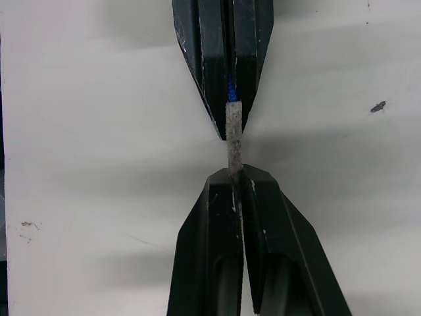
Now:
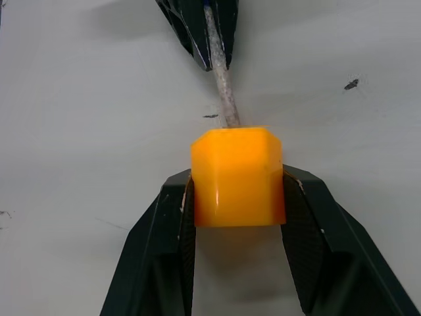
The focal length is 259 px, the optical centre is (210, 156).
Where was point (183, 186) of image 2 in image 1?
on the gripper
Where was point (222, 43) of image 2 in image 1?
moved
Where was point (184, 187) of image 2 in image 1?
on the gripper
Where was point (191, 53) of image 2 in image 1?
moved
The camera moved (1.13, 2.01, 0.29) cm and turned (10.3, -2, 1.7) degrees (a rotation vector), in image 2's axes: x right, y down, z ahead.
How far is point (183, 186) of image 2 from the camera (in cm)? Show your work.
Match in image 1: it moves with the camera, so can't triangulate
Depth ≈ 7.5 cm
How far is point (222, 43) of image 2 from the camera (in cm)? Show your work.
Match in image 1: it moved, so can't triangulate
Depth ≈ 9.4 cm
